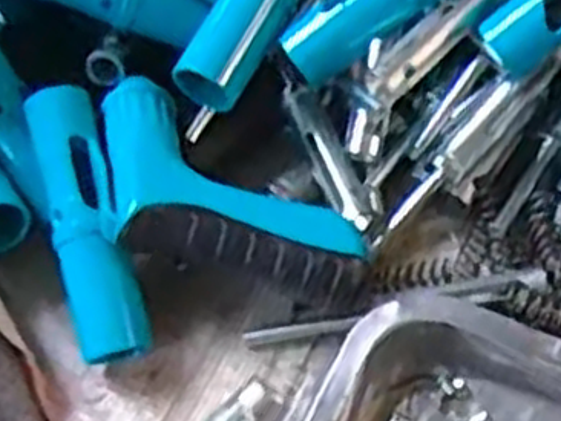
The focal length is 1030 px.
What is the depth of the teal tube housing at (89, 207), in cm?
44.3
